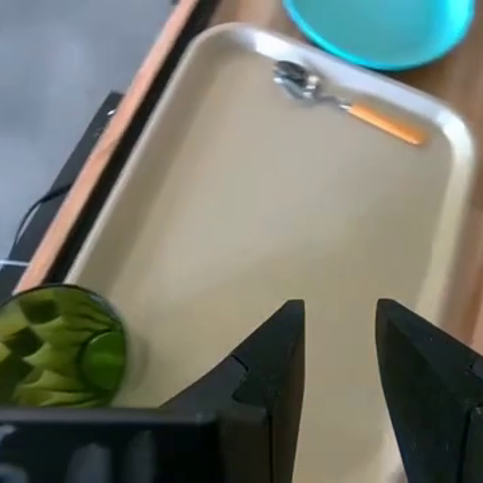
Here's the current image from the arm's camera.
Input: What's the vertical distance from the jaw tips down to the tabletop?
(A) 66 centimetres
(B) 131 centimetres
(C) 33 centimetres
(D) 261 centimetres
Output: (C) 33 centimetres
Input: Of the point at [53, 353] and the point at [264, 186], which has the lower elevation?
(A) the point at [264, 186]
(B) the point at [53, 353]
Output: (A) the point at [264, 186]
